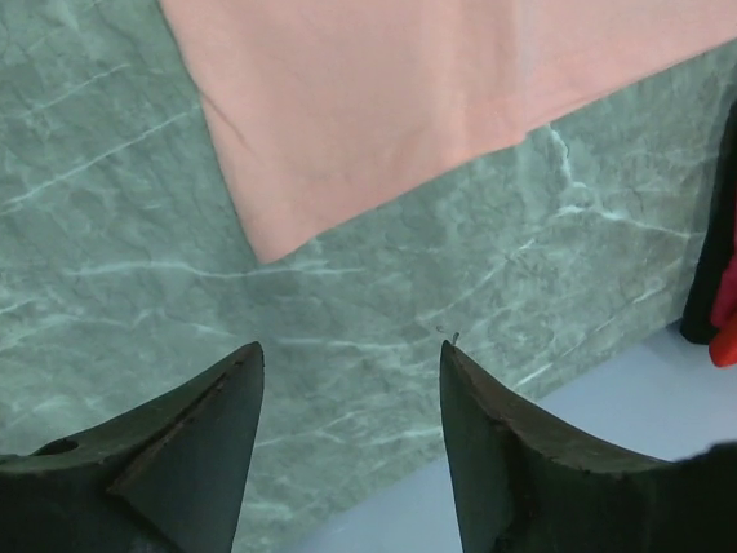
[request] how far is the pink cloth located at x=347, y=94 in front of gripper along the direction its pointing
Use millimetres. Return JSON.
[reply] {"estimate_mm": 112}
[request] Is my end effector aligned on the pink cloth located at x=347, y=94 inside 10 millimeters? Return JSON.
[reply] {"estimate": false}
